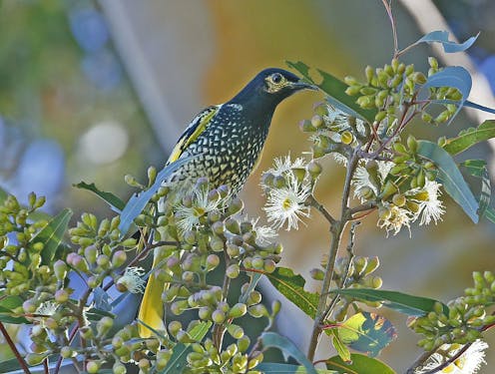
[request] What depth would a depth sensor at the camera report for the eucalyptus branch seen at [333, 254]?
[reply] Approximately 89.2 cm.
